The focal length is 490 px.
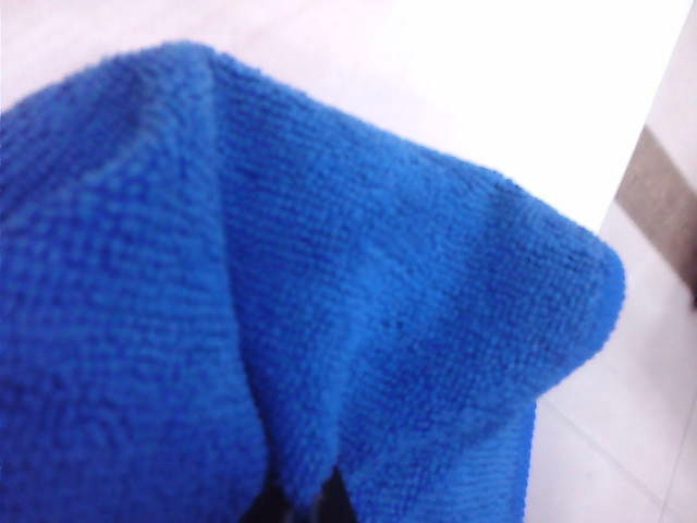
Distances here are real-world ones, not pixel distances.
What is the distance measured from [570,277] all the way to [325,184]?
0.05 m

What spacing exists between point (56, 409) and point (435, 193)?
6.2 centimetres

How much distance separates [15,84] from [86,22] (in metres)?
0.02

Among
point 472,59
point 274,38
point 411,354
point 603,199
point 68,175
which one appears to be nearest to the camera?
point 68,175

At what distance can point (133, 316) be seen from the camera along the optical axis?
6.2cm

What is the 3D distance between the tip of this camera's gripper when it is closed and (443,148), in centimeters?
8.5

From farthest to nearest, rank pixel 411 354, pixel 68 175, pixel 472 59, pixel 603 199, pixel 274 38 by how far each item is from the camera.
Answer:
1. pixel 603 199
2. pixel 472 59
3. pixel 274 38
4. pixel 411 354
5. pixel 68 175

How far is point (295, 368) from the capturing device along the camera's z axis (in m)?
0.08

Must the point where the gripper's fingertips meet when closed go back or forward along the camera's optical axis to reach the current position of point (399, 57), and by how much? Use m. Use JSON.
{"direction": "forward", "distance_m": 0.033}

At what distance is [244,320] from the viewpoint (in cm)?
7.5

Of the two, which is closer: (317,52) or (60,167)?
(60,167)

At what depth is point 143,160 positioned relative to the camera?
6.1 cm

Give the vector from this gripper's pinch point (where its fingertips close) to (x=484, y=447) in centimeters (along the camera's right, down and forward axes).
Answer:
(3.4, -0.2, 0.3)

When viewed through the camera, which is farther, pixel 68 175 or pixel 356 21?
pixel 356 21

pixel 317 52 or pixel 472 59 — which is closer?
pixel 317 52

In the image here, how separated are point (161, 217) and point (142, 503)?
38 millimetres

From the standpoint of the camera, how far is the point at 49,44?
0.09 meters

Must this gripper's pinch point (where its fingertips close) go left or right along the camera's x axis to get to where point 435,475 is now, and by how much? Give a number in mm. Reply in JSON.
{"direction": "right", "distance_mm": 24}

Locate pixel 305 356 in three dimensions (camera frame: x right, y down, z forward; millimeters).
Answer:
(-8, 15, 77)

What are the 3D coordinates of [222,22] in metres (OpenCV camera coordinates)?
(-0.028, -0.051, 0.105)

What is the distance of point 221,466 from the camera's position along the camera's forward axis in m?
0.07

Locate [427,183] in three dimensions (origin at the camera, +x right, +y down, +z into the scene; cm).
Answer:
(1.2, -1.3, 8.3)

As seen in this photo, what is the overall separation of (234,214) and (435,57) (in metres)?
0.09

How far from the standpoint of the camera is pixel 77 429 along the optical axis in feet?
0.20

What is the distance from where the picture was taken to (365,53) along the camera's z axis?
0.403ft

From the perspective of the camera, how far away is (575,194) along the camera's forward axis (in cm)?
15.9
